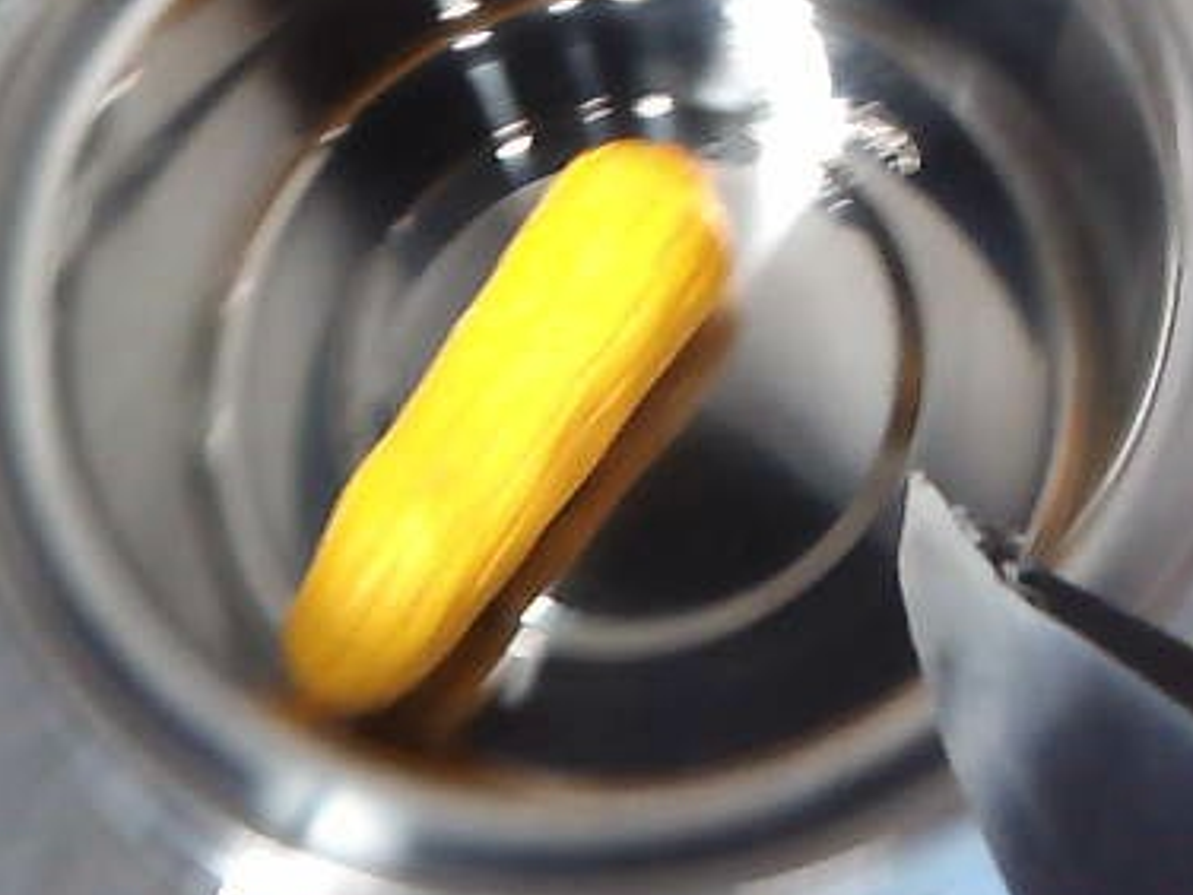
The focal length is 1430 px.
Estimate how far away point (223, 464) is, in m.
0.305
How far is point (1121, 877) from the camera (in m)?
0.101
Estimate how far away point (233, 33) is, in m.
0.300
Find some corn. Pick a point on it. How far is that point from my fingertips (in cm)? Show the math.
Where the fingertips would meet: at (420, 547), depth: about 13.4 cm
Corn: at (604, 284), depth: about 28.2 cm
Ahead = object depth - fingertip depth = 28.2 - 13.4 = 14.8 cm
Right of the fingertips: about 3.6 cm
Down from the fingertips: about -2.3 cm
Total distance = sqrt(ahead^2 + right^2 + down^2) = sqrt(14.8^2 + 3.6^2 + (-2.3)^2) = 15.4 cm
